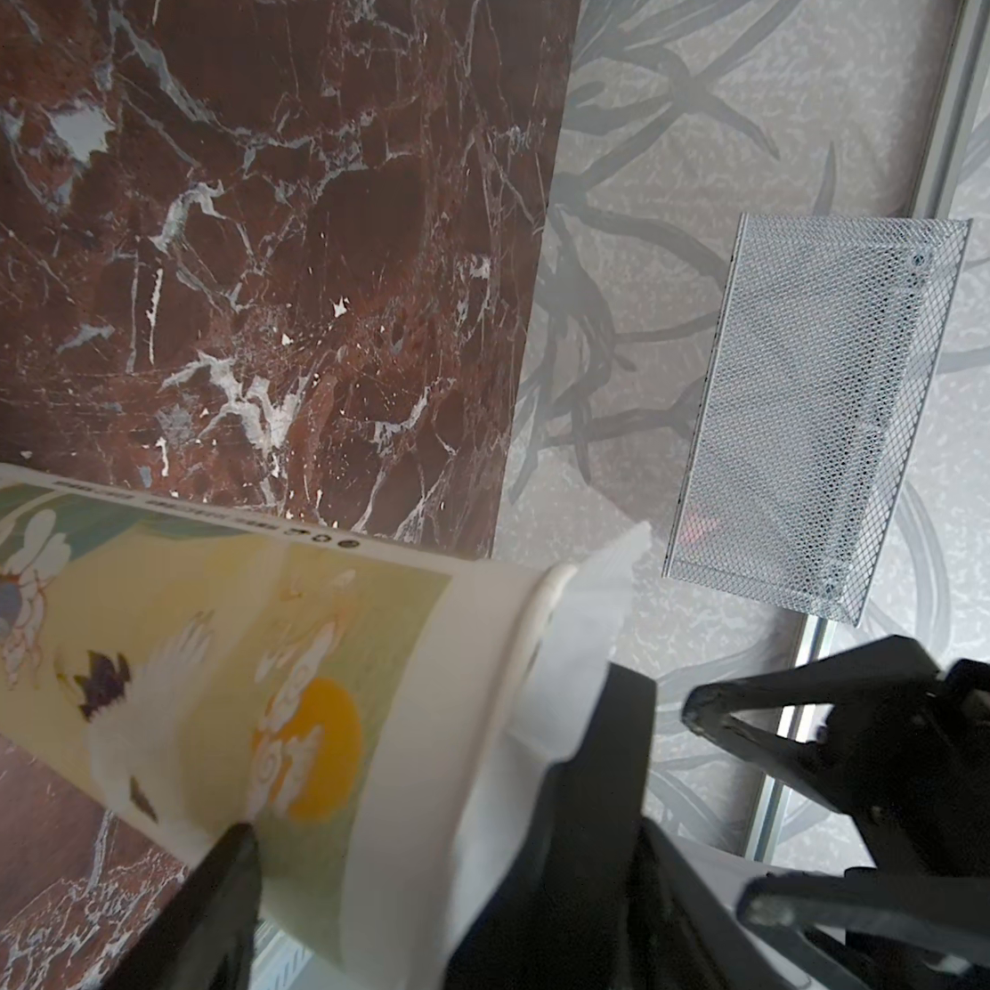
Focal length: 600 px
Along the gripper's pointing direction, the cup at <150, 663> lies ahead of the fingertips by 1 inch.
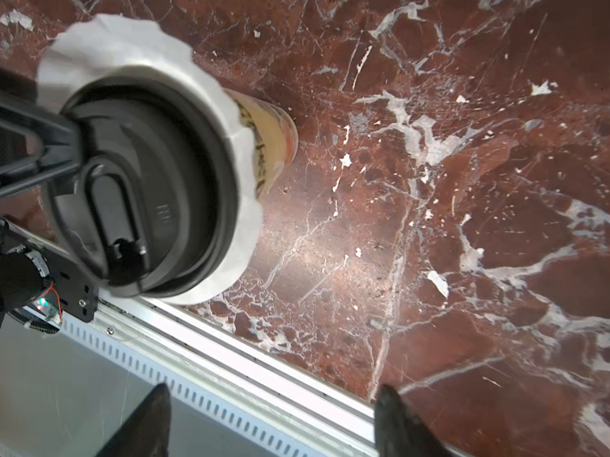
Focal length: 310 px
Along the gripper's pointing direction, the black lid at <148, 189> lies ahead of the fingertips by 2 inches.
